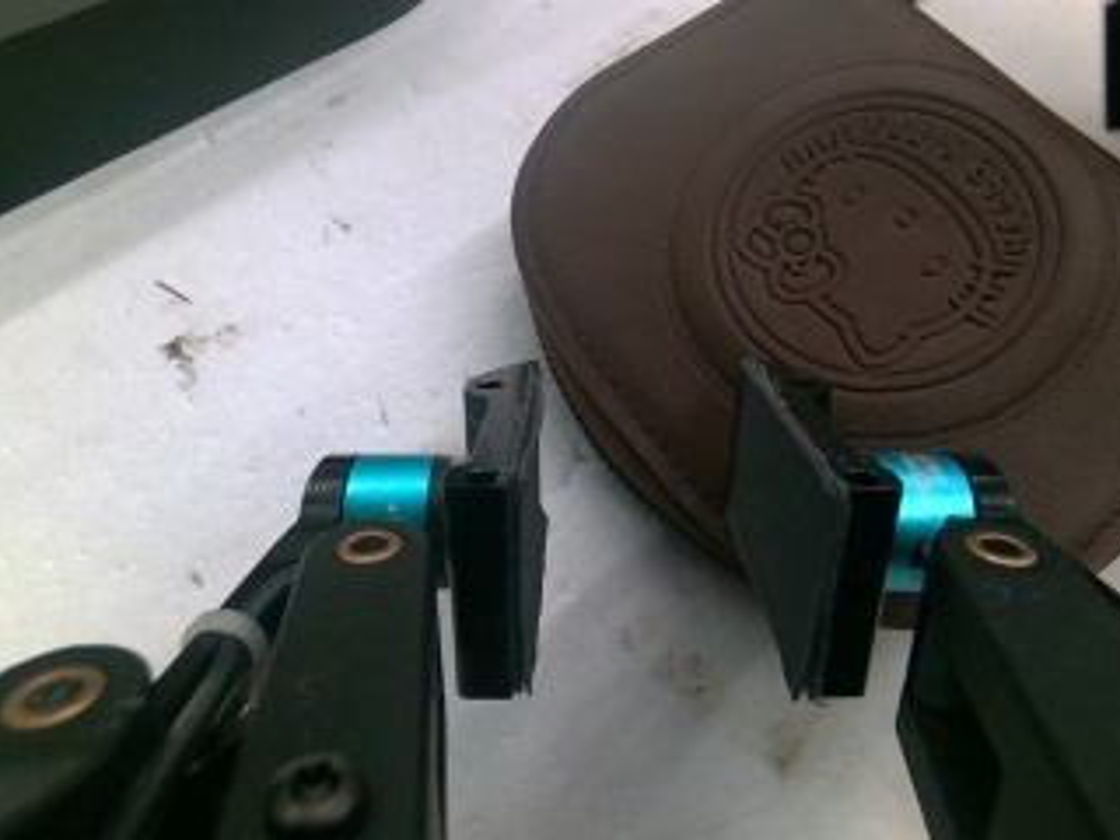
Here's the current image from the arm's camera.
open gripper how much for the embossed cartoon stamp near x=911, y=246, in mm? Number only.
44
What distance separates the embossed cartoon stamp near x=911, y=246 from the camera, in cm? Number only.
11.0
